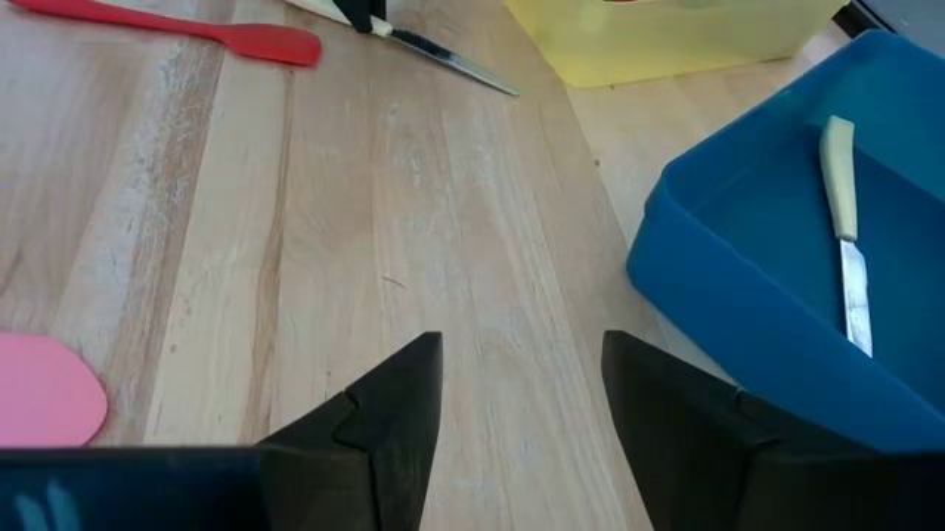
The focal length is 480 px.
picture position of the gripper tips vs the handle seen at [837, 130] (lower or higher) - lower
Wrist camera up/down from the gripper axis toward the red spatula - up
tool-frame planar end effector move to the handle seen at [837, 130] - 247 millimetres right, then 28 millimetres up
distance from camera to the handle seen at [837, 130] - 338 millimetres
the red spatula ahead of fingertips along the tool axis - 264 millimetres
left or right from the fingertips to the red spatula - left
